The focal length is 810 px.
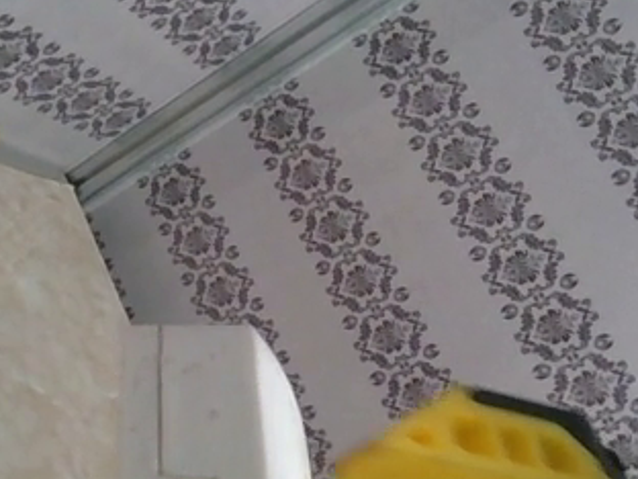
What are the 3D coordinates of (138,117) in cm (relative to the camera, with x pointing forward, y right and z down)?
(82.7, -18.6, -12.4)

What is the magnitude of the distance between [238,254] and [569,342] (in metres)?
0.324

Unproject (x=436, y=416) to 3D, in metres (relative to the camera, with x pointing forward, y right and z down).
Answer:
(0.183, 0.026, 0.040)

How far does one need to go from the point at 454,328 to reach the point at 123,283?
1.152 ft

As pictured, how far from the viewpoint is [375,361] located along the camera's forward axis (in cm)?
75.9

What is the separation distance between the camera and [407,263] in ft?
2.507

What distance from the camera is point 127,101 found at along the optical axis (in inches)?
31.29

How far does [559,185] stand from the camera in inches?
28.94

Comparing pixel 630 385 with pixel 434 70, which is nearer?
pixel 630 385

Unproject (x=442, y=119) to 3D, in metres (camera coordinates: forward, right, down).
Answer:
(0.774, 0.113, -0.109)

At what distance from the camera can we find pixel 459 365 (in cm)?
73.6

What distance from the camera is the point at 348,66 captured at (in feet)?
2.655

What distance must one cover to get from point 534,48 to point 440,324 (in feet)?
0.856

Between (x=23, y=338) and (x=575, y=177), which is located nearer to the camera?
(x=23, y=338)

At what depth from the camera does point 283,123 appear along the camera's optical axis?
82.3 cm

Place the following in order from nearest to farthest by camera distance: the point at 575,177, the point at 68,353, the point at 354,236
the point at 68,353
the point at 575,177
the point at 354,236

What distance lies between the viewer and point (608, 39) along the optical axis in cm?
74.0

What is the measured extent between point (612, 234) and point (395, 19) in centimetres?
28.5

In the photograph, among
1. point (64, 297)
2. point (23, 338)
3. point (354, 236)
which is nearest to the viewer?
point (23, 338)

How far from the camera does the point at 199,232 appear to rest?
2.732 ft

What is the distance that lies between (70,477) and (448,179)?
42.9 cm

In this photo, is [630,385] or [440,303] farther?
[440,303]

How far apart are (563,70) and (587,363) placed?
25.8 cm
